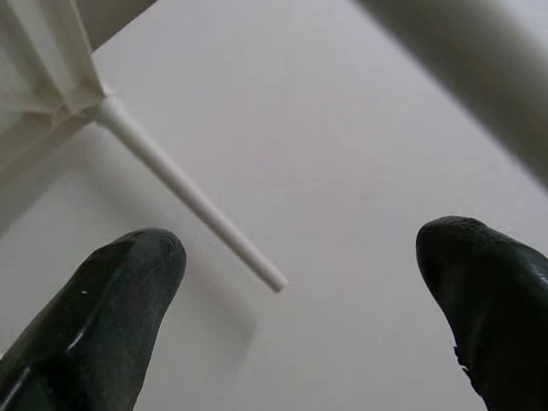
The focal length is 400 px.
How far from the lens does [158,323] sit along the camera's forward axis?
86 millimetres

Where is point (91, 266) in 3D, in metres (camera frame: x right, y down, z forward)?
(-0.033, 0.011, 0.073)

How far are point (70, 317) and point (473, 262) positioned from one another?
7.4cm

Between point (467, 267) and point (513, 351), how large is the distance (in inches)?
0.72

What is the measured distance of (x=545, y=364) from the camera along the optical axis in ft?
0.204

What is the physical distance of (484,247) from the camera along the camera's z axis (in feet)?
0.259

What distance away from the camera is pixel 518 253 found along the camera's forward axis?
7.3cm

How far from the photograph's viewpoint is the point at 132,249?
7.9 cm

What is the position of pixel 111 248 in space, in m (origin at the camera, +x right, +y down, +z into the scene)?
(-0.033, 0.009, 0.079)

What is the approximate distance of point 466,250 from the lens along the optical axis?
0.084 meters

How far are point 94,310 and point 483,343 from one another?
0.069m

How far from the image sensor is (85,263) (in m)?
0.075

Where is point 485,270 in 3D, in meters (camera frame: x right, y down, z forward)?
(0.040, 0.012, 0.076)

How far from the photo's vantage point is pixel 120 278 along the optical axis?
7.0 centimetres

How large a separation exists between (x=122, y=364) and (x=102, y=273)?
0.016 m

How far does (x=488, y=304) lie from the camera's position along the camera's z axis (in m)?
0.074
